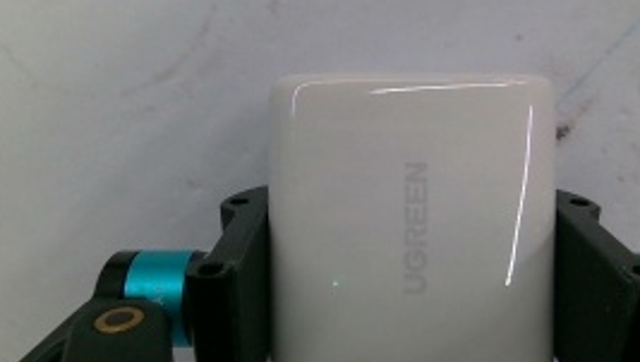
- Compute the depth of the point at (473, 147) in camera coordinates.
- 72 mm
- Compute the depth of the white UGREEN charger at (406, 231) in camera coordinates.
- 71 mm
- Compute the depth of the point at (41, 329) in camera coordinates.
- 110 mm
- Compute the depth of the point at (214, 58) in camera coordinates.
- 111 mm
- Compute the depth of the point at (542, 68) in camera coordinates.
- 106 mm
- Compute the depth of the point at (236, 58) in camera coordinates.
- 111 mm
